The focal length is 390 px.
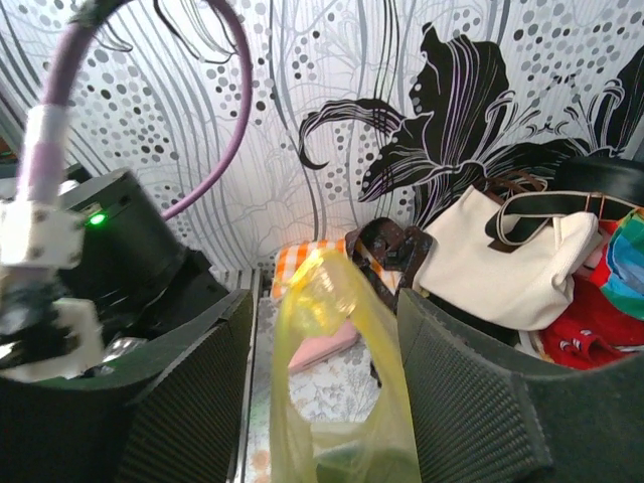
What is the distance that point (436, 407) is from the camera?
9.6 centimetres

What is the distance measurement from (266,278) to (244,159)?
315mm

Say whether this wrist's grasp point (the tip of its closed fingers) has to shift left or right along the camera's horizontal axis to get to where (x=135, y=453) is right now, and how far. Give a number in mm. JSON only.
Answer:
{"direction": "left", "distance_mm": 30}

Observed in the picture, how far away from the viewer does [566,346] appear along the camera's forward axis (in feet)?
1.78

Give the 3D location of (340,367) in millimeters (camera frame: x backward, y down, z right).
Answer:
(-703, 217, 31)

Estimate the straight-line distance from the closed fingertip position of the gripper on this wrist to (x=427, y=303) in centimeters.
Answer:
4.2

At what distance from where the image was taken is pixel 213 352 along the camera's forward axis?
0.321ft

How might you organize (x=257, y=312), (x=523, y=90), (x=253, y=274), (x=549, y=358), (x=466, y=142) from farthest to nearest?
(x=253, y=274), (x=257, y=312), (x=466, y=142), (x=523, y=90), (x=549, y=358)

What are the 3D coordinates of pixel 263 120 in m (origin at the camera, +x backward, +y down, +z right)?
(-0.635, -0.206, -0.098)

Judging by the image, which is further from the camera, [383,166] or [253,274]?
[253,274]

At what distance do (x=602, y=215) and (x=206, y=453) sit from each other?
0.66 m

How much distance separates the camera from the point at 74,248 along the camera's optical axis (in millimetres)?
111

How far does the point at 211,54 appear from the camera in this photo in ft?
1.82

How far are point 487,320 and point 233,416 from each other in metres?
0.58

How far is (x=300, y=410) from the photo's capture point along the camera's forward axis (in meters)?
0.66

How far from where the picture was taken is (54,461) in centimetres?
4.7

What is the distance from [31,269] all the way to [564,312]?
2.100 ft

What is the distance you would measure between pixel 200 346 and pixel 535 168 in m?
0.79

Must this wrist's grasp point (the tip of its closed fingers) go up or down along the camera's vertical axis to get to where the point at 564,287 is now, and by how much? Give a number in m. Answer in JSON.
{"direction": "down", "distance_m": 0.038}

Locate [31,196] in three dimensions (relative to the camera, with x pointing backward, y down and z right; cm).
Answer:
(-9.9, -1.3, -7.5)

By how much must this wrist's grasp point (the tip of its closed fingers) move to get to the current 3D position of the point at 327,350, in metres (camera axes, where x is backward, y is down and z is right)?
(-0.573, 0.173, 0.007)

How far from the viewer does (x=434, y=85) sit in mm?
607

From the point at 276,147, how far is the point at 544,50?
17.28 inches

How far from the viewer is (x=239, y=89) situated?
59.0cm

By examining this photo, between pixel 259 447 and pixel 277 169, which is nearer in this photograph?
pixel 259 447

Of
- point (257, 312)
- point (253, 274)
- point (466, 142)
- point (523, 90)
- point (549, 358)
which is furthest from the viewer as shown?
point (253, 274)

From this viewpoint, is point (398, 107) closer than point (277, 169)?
Yes
